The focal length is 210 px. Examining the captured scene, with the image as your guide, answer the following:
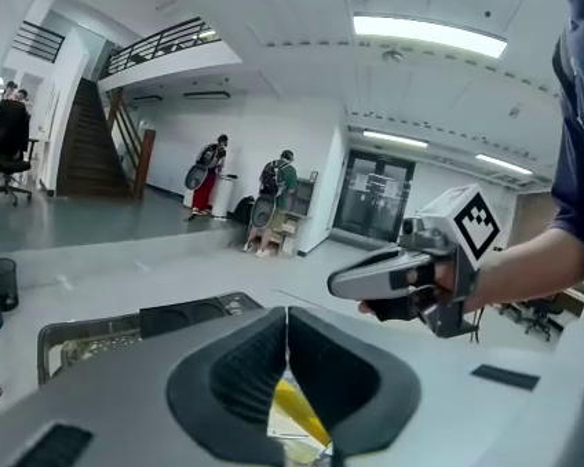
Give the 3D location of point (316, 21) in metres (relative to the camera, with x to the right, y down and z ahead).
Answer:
(0.263, -2.138, 1.476)

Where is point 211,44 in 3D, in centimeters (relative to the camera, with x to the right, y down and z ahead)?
(-125.5, -288.8, 231.7)

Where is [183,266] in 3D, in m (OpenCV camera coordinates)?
(-1.165, 0.380, 2.116)

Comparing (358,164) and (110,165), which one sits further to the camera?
(358,164)

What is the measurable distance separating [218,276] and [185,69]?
10.780 ft

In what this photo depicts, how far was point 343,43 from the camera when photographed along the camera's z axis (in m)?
1.741

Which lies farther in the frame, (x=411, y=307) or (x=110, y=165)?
(x=110, y=165)

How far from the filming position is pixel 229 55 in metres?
2.233

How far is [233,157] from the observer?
3.767 m

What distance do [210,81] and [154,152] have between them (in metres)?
2.551

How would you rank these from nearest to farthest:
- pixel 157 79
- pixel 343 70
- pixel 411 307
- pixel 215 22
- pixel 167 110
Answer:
pixel 411 307
pixel 215 22
pixel 343 70
pixel 157 79
pixel 167 110

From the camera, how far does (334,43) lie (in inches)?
69.79

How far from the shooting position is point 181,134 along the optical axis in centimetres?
419.3

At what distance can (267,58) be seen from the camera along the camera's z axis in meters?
2.099

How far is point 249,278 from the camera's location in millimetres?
2329

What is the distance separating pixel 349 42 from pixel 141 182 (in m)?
3.832

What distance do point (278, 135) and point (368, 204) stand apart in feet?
10.647

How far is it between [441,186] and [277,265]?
4.765 meters

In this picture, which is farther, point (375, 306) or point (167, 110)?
point (167, 110)

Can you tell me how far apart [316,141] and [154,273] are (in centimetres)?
297.4

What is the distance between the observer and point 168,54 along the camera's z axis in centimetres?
266.4

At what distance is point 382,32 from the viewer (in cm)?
108.3

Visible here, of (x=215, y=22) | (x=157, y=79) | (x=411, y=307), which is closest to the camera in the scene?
(x=411, y=307)
